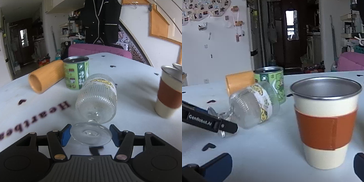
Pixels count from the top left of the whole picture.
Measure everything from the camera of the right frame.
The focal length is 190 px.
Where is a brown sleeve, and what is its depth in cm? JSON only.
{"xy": [326, 124], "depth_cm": 20.2}
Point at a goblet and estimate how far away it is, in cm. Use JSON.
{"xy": [252, 107], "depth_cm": 34.4}
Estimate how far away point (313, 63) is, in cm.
376.4
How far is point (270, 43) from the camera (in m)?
4.27
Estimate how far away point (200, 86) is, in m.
0.71
